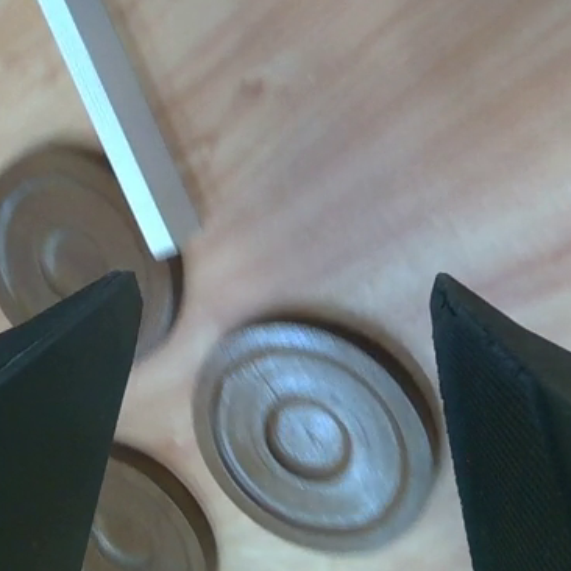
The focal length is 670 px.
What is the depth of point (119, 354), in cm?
13.2
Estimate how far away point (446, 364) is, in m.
0.126
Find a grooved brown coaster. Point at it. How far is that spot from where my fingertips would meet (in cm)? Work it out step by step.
Where the fingertips would meet: at (278, 287), depth ≈ 14.9 cm
Grooved brown coaster: at (312, 422), depth ≈ 28.1 cm
Forward = object depth - fingertip depth = 28.1 - 14.9 = 13.2 cm
Right of the fingertips ≈ 0.9 cm
Down from the fingertips ≈ 7.4 cm
Distance = √(forward² + right² + down²) = √(13.2² + 0.9² + 7.4²) = 15.2 cm
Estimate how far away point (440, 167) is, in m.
0.241
